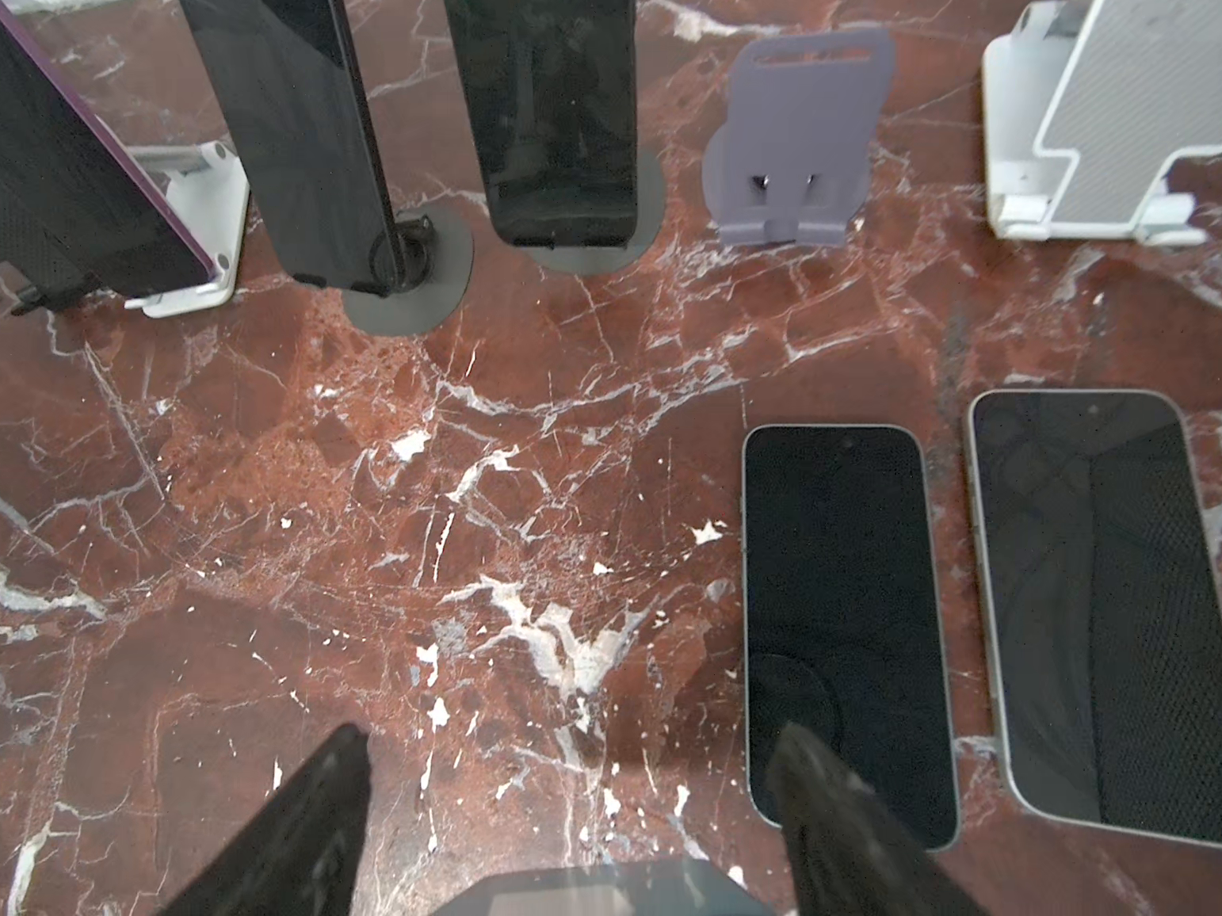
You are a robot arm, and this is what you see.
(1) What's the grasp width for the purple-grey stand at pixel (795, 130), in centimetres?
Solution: 6.2 centimetres
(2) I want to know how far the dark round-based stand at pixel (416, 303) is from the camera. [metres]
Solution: 0.312 metres
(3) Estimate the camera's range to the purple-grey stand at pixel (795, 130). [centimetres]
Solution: 22.4 centimetres
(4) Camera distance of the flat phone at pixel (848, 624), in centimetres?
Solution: 21.2 centimetres
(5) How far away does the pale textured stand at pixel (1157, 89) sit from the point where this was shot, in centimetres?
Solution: 19.8 centimetres
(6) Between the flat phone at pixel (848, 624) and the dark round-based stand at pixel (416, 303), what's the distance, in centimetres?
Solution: 26.4 centimetres
